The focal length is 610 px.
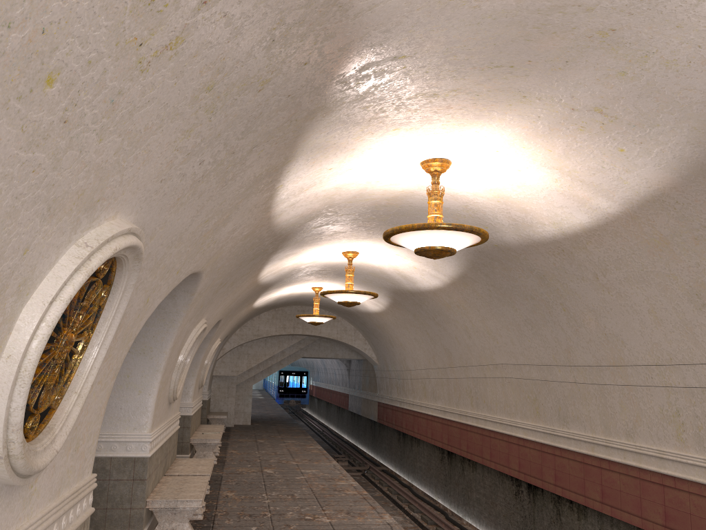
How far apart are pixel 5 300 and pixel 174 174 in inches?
46.2

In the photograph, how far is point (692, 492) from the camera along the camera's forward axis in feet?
20.6

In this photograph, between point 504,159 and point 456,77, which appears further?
point 504,159

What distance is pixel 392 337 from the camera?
16.8 meters

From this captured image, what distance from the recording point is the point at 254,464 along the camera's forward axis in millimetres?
12764

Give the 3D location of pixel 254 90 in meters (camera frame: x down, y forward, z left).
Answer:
(-0.85, 2.97, 0.48)

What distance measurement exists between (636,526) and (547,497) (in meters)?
2.33

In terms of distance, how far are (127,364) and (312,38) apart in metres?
5.07

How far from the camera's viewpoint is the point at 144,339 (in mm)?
6755

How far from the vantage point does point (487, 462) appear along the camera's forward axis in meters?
11.4

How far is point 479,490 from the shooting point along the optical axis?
471 inches

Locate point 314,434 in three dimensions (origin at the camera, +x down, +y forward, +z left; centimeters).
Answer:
(826, 2982, 190)

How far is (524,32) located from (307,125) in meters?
1.47

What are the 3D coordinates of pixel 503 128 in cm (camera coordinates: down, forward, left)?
(-113, 509, -125)

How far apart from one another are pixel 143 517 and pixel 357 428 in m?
18.5

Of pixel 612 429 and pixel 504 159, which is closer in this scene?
pixel 504 159

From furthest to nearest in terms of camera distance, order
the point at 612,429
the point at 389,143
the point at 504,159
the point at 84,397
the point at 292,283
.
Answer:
the point at 292,283
the point at 612,429
the point at 504,159
the point at 389,143
the point at 84,397

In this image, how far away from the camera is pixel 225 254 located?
20.3 ft

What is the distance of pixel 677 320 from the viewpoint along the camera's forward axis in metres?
6.12

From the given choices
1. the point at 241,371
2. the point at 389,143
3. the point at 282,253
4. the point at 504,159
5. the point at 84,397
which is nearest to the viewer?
the point at 84,397

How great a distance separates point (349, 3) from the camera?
9.01ft

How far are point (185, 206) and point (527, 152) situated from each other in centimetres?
321
